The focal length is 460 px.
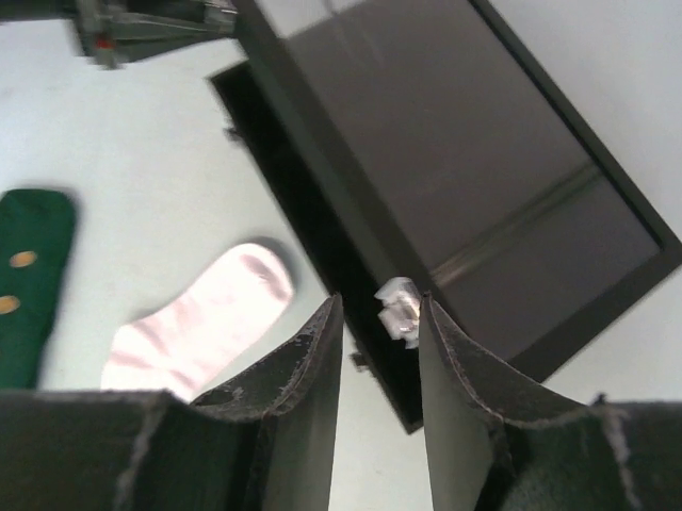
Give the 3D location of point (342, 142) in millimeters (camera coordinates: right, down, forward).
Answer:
(1, -62, 253)

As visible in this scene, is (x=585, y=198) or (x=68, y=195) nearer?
(x=585, y=198)

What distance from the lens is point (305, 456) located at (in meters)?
0.07

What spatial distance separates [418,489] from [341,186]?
28.2 cm

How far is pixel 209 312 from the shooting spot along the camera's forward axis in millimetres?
440

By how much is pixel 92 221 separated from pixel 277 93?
1.008 feet

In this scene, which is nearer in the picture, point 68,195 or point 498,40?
point 498,40

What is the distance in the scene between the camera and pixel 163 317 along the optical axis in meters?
0.44

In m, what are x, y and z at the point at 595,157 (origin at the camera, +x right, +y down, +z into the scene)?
(0.203, -0.079, 0.347)

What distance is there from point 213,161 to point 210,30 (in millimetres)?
196

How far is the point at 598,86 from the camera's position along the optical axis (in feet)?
1.52

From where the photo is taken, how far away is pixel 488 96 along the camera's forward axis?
0.37 meters

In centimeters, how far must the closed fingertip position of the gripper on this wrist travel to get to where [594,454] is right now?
11.8

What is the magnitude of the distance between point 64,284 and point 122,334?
3.47 inches

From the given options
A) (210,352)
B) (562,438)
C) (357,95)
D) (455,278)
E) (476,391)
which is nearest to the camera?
(562,438)

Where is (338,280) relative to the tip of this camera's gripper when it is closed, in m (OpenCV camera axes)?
(-0.014, 0.003, 0.216)

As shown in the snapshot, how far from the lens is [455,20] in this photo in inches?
15.50

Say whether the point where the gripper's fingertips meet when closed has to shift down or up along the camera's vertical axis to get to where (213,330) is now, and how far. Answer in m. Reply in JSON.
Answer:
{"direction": "down", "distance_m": 0.052}

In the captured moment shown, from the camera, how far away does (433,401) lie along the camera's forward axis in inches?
3.75

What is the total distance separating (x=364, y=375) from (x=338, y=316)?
30.4cm

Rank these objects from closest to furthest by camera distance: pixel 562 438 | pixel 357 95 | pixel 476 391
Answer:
pixel 562 438, pixel 476 391, pixel 357 95

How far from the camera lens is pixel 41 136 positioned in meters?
0.52

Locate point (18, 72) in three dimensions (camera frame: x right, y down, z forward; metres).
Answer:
(-0.356, -0.203, 0.542)

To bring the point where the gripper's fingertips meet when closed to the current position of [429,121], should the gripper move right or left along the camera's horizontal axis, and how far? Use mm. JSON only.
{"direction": "right", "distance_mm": 60}

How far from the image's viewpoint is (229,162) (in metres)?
0.49

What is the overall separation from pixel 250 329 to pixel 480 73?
30.2cm

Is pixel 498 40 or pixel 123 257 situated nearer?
pixel 498 40
